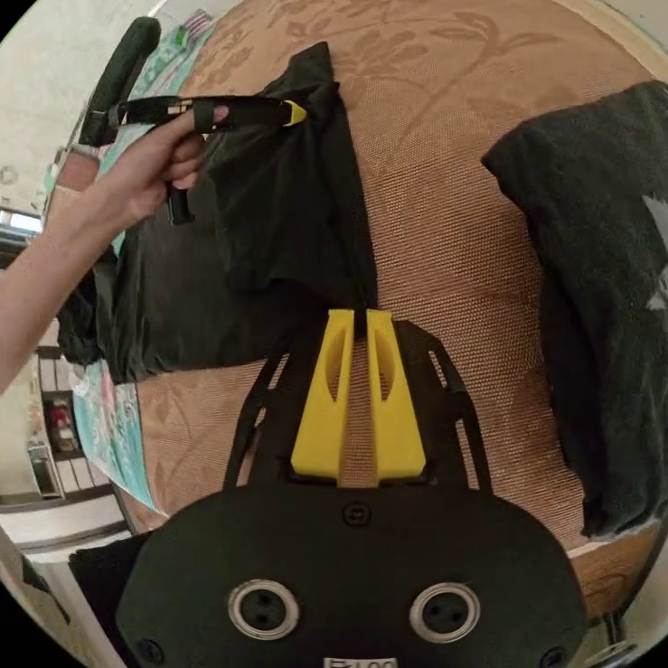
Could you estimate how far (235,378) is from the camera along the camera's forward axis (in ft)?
0.820

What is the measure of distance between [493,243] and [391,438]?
0.144 m

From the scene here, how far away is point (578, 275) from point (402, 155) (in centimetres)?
16.1

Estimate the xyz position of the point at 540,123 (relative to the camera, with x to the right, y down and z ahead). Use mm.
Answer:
(97, -99, 68)

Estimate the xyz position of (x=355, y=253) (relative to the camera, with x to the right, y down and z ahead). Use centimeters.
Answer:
(1.5, -5.8, 17.8)

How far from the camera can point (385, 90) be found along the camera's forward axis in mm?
171

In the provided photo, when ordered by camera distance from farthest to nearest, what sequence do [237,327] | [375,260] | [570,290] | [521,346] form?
[237,327]
[375,260]
[521,346]
[570,290]

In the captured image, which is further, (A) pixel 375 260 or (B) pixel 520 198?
(A) pixel 375 260

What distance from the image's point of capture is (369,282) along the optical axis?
6.83 inches

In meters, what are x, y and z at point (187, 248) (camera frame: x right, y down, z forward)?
(-0.191, -0.107, 0.288)

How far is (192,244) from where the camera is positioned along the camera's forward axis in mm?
282

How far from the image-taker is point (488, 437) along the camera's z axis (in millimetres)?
136

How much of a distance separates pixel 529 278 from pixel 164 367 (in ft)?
1.290

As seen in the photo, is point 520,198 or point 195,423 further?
point 195,423

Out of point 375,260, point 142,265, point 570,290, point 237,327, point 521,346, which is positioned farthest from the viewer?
point 142,265

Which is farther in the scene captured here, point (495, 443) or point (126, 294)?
point (126, 294)

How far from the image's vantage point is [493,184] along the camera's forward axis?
5.34 inches

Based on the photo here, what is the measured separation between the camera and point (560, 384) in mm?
86

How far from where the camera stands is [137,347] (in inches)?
12.89

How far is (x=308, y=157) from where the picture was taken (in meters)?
0.193

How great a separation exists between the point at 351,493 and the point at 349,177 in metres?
0.210

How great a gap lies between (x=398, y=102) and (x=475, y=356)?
228 millimetres

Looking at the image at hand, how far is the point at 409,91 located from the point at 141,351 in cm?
45.8
